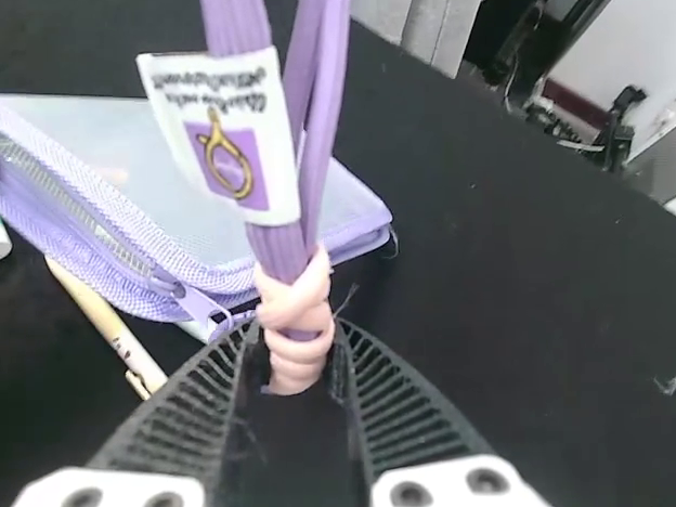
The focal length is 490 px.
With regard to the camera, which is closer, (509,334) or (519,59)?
(509,334)

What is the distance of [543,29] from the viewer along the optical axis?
1641 millimetres

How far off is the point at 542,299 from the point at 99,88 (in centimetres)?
33.9

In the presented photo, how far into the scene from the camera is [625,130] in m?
1.632

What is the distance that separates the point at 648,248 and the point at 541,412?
0.603 feet

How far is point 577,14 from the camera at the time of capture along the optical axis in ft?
5.059

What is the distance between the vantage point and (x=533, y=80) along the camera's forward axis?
1.708m

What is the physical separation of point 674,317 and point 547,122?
56.88 inches

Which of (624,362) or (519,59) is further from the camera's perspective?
(519,59)

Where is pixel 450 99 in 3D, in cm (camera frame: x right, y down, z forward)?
(9.6, -13.2, 41.9)

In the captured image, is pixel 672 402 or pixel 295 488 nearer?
pixel 295 488

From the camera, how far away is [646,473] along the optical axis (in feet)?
1.003

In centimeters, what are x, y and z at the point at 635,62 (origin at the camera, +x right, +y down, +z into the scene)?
(98.0, -63.1, 162.5)

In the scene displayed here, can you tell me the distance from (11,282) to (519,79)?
5.823 ft

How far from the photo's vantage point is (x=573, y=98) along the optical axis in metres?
1.752

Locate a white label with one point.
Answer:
[217, 132]

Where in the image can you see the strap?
(293, 316)

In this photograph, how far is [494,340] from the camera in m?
0.322

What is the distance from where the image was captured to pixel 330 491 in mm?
254
